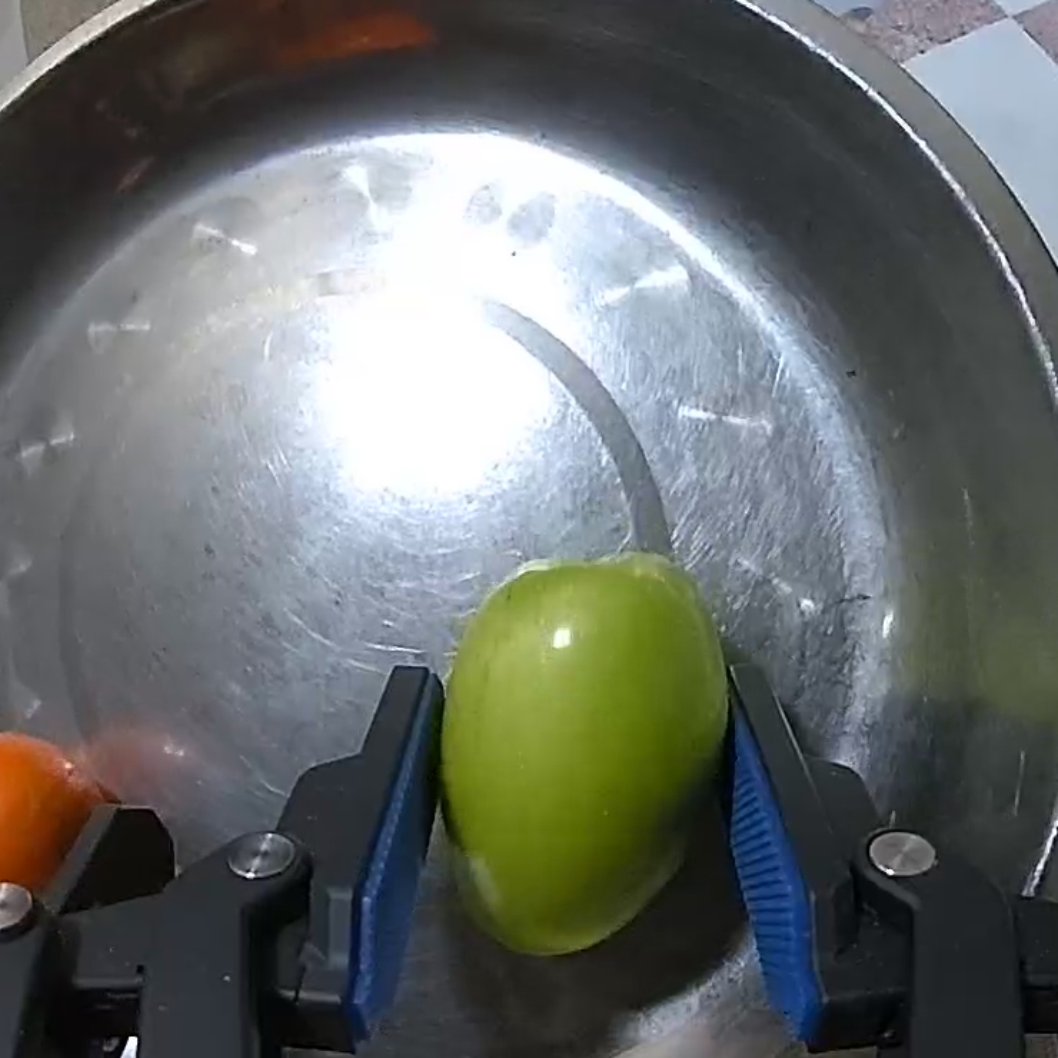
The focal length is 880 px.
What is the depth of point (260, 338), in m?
0.154
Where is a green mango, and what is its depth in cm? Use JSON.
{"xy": [586, 681], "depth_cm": 9.7}
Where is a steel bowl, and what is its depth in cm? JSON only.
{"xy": [388, 260], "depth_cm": 15.3}
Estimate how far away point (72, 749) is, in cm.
14.0
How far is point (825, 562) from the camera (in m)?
0.130
